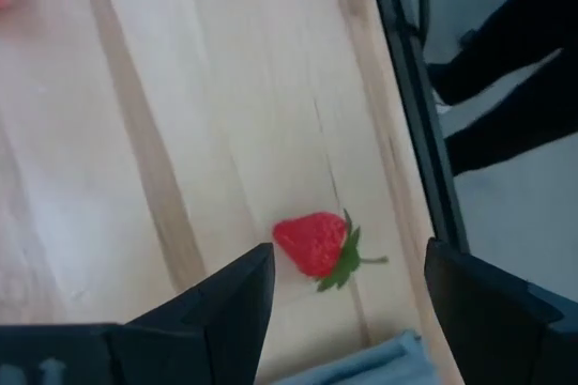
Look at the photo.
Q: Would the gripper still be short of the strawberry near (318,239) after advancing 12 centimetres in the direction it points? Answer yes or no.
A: No
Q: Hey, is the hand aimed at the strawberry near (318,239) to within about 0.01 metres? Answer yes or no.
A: No
